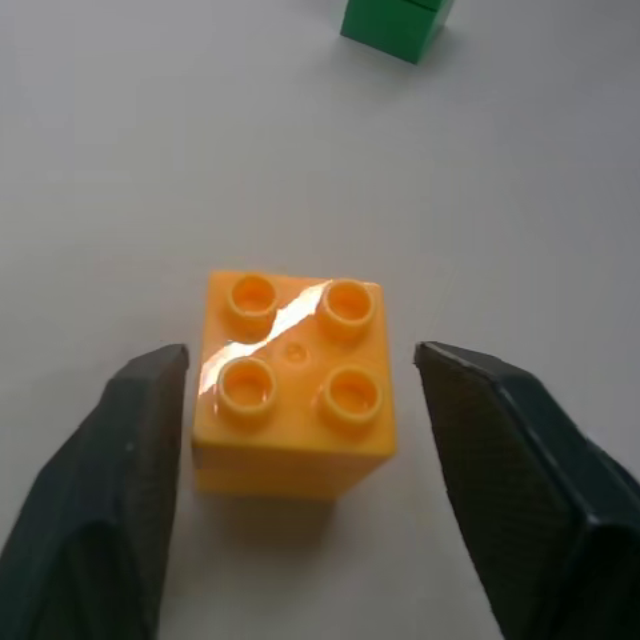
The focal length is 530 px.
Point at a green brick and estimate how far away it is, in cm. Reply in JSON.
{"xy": [400, 27], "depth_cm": 17.2}
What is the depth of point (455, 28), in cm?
19.0
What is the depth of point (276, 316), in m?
0.095
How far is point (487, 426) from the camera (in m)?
0.077
